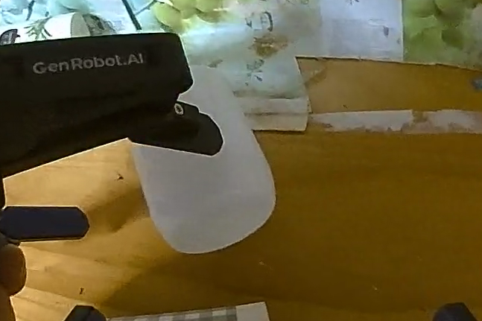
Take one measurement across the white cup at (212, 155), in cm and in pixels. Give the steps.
Physical span ≈ 6.1 cm
Edges: (143, 189), (254, 136)
Span in pixels = √((254 − 143)² + (189 − 136)²) = 123 px
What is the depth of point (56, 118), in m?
0.121
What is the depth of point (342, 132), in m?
0.267
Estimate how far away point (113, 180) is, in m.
0.282
